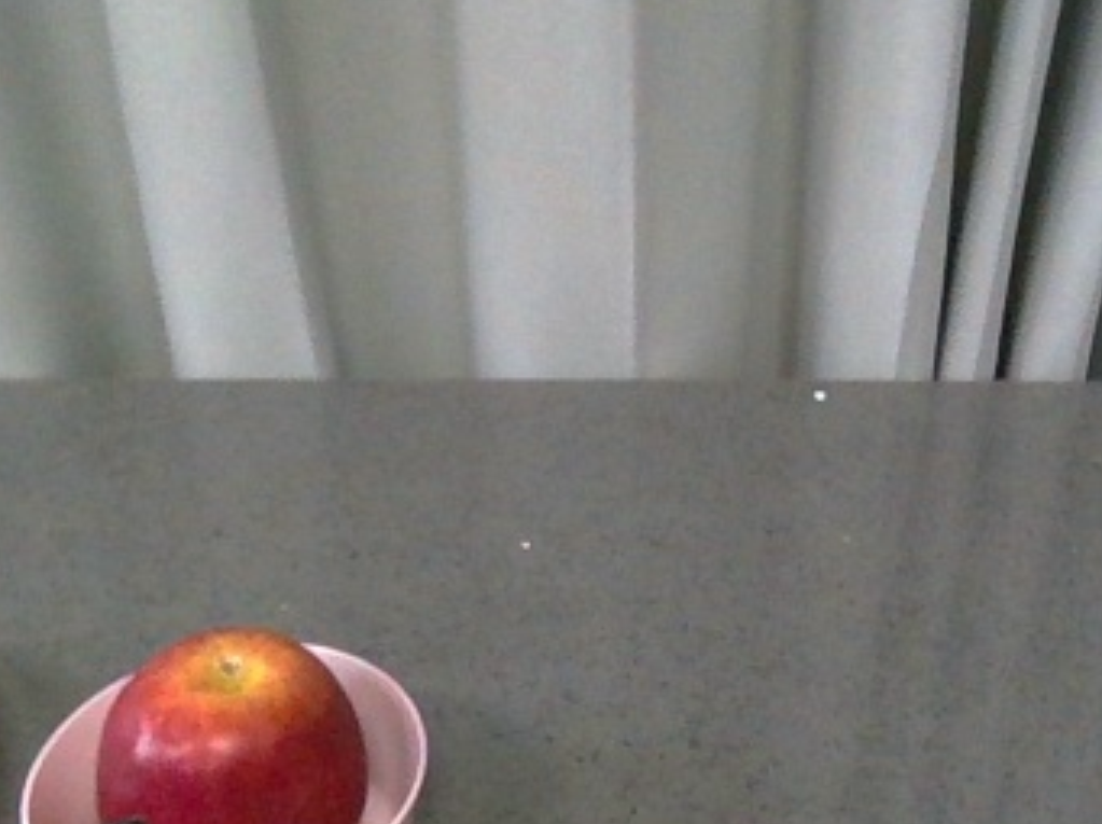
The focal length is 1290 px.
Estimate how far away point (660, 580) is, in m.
0.548
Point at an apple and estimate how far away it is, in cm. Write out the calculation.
Position in the image: (231, 744)
Opposite edges: (98, 765), (366, 765)
Apparent span = 366 - 98 = 268 px
Actual span ≈ 7.5 cm
Depth = focal length * actual span / apparent span = 1290 * 7.5 / 268 = 36.1 cm
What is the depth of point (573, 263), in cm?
68.0
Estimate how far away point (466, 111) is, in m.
0.647
